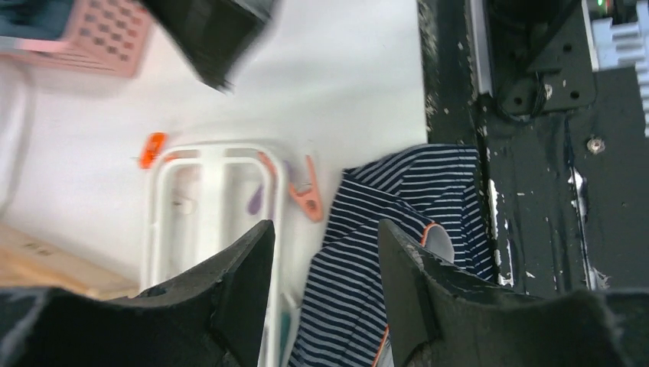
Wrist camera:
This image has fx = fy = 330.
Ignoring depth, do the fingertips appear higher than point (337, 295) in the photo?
Yes.
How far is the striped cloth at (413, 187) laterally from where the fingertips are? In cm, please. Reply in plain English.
Lining my fingers up with the striped cloth takes a sideways move of 7.2 centimetres right.
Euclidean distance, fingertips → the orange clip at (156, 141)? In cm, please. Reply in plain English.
Right now, the orange clip at (156, 141) is 25.4 centimetres from the gripper tips.
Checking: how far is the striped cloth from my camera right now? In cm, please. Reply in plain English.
The striped cloth sits 27.3 centimetres from the camera.
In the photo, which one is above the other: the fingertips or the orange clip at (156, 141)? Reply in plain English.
In the photo, the orange clip at (156, 141) is above the fingertips.
